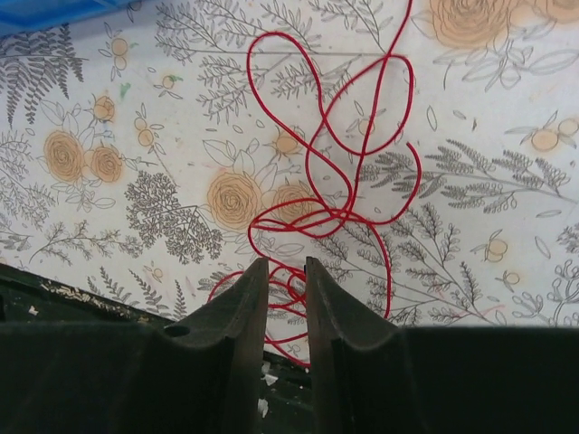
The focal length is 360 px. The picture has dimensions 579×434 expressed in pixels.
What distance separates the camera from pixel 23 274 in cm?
32.7

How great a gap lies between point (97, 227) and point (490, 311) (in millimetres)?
286

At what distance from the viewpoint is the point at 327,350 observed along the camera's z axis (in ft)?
0.248

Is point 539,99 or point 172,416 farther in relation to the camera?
point 539,99

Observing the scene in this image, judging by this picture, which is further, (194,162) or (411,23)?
(194,162)

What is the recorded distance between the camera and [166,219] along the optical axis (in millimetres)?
259

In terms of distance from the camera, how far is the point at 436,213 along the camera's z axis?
0.202 meters

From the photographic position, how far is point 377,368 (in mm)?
45

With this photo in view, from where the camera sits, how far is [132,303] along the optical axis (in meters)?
0.291

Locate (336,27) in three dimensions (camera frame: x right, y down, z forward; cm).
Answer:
(2.6, -10.6, 19.3)

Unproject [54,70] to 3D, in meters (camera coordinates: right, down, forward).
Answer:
(-0.171, -0.110, 0.256)

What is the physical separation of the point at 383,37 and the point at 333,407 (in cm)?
18.4

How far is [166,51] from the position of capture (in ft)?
0.743

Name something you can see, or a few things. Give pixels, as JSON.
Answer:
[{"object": "loose thin red cable", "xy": [317, 218]}]

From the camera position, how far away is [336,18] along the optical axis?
192 mm

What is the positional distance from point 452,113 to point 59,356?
20.1 cm

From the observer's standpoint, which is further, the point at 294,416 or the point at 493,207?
the point at 294,416

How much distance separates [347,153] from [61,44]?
217 mm
